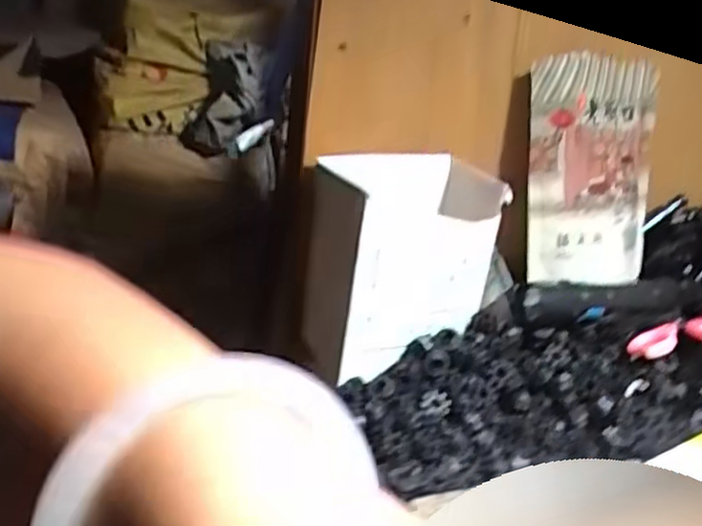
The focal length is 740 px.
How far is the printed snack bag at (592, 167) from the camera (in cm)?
60.4
